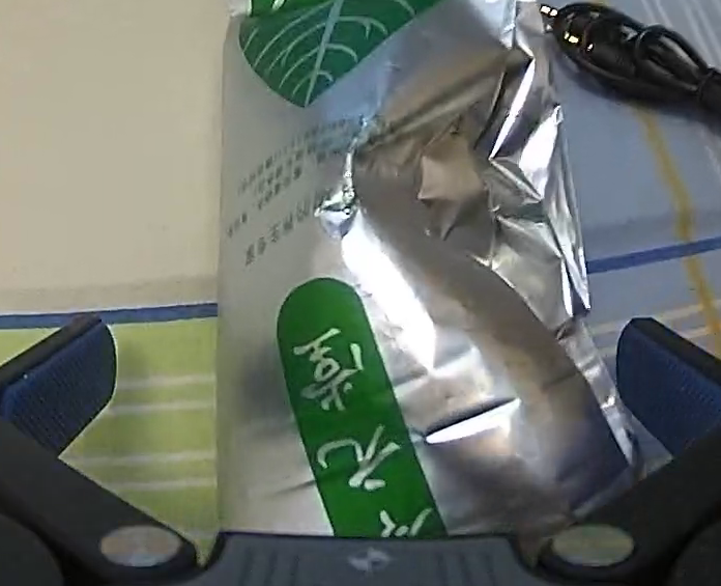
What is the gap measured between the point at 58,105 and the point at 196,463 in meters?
0.101

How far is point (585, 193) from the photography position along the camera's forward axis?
0.623 feet

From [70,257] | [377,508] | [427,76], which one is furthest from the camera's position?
[70,257]

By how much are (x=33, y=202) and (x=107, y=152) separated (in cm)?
2.3

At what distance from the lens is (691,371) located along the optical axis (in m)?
0.110

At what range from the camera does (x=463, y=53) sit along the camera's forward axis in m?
0.144

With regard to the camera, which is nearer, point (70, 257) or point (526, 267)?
point (526, 267)

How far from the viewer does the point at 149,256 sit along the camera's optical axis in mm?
175

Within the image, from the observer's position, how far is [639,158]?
0.195m

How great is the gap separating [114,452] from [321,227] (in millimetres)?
69

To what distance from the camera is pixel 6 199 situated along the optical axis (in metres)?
0.178

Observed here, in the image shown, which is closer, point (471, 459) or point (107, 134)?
point (471, 459)

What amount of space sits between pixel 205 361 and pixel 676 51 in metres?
0.147

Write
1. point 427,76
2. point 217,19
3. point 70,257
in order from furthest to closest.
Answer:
point 217,19
point 70,257
point 427,76

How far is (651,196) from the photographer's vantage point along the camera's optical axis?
190mm

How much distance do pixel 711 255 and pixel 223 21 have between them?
0.482 feet

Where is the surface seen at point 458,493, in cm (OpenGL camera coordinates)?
(1.5, -3.2, -11.9)

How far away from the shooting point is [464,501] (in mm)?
118

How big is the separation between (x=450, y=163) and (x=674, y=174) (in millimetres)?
89

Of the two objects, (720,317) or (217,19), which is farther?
(217,19)

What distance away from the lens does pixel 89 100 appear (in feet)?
0.626

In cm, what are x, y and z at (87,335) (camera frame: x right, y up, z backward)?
(-4.7, -0.9, -12.8)

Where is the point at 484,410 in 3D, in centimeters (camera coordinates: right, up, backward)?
(2.0, -1.9, -12.2)
